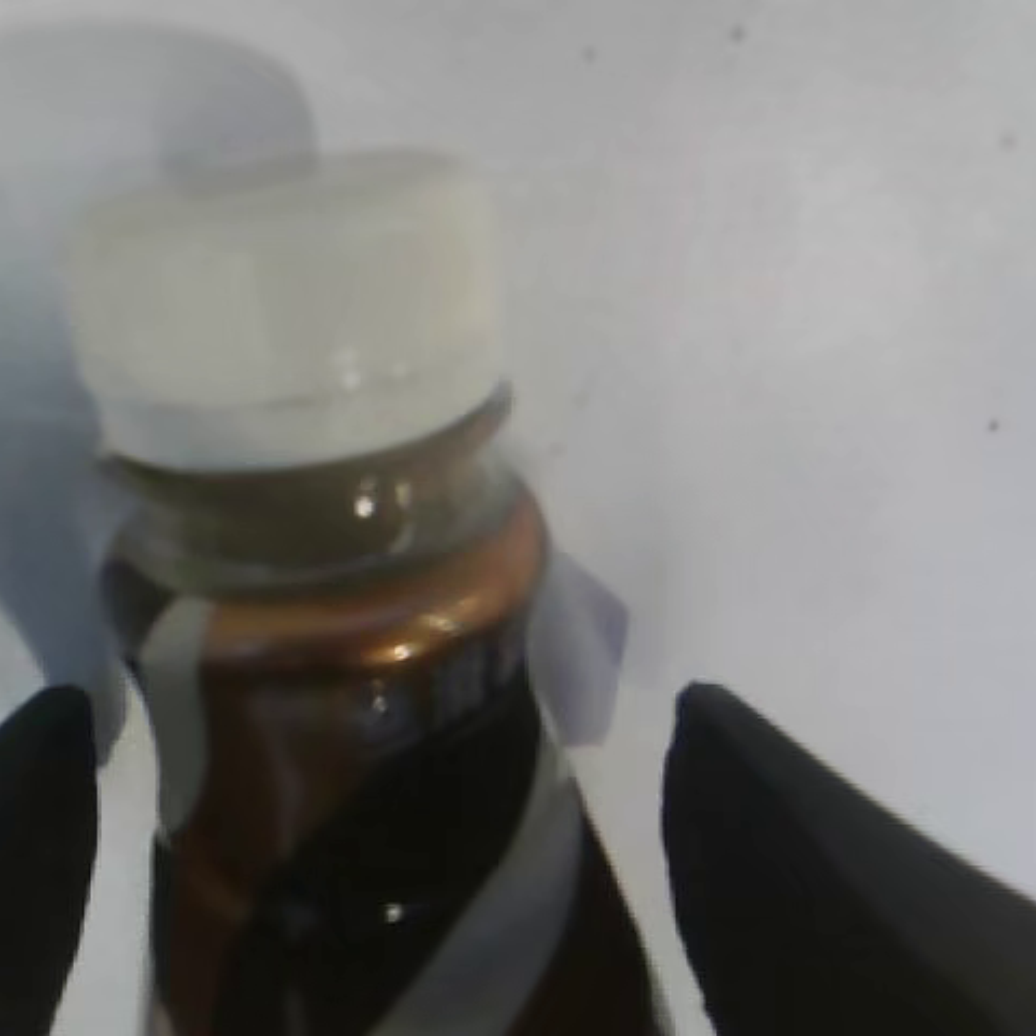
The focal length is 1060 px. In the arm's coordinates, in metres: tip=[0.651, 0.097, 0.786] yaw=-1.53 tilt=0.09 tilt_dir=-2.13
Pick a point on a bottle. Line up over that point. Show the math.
Bottle: at (383, 862)
Where the gripper would land: (376, 725)
Offset right in the picture ≈ -0.003 m
Offset up in the picture ≈ 0.020 m, after correcting for the viewing angle (in raw pixels, the point is below the landing spot)
Picture right, in the arm's axes = (cos(yaw), sin(yaw)) = (cos(-1.53), sin(-1.53)) = (0.041, -0.999)
Picture up, in the arm's axes = (-sin(yaw), cos(yaw)) = (0.999, 0.041)
Move = offset right × picture right + offset up × picture up = -0.003 × (0.041, -0.999) + 0.020 × (0.999, 0.041) = (0.020, 0.004) m
New position = tip + move = (0.651, 0.097) + (0.020, 0.004) = (0.671, 0.101) m
Length of the move = √(0.020² + 0.004²) = 0.02040 m
Lined up before the move (within 0.02 m)? 0.02040 ≥ 0.02, so no
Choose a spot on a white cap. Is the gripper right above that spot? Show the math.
White cap: at (277, 314)
Where the gripper would land: (376, 725)
Offset right in the picture ≈ -0.010 m
Offset up in the picture ≈ 0.060 m
Picture right, in the arm's axes = (cos(yaw), sin(yaw)) = (cos(-1.53), sin(-1.53)) = (0.041, -0.999)
Picture up, in the arm's axes = (-sin(yaw), cos(yaw)) = (0.999, 0.041)
Move = offset right × picture right + offset up × picture up = -0.010 × (0.041, -0.999) + 0.060 × (0.999, 0.041) = (0.060, 0.012) m
New position = tip + move = (0.651, 0.097) + (0.060, 0.012) = (0.711, 0.109) m
Length of the move = √(0.060² + 0.012²) = 0.061 m
Lined up (within 0.02 m)? 0.061 ≥ 0.02, so no
